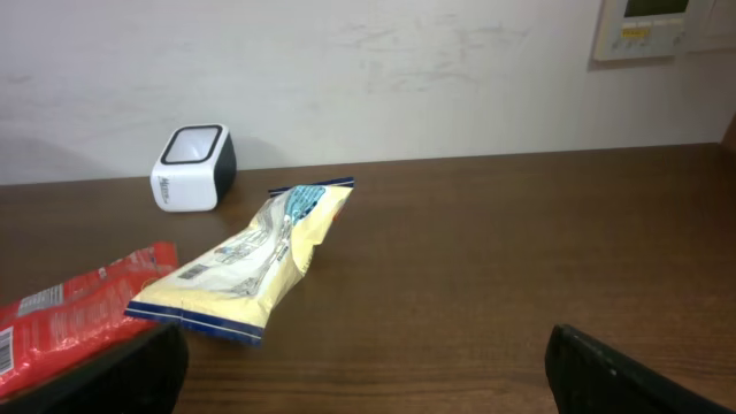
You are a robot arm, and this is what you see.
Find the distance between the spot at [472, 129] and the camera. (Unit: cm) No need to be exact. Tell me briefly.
Looking through the camera, the spot at [472, 129] is about 61 centimetres away.

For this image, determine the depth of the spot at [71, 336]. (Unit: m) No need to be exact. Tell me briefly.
Looking through the camera, the spot at [71, 336] is about 0.29 metres away.

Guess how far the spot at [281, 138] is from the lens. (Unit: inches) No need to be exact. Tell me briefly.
The distance between the lens and the spot at [281, 138] is 24 inches.

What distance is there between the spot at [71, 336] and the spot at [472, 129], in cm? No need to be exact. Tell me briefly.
From the spot at [71, 336] to the spot at [472, 129] it is 57 centimetres.

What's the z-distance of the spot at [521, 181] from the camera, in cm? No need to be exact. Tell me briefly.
From the lens, the spot at [521, 181] is about 54 centimetres away.

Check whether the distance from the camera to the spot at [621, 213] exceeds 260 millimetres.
Yes

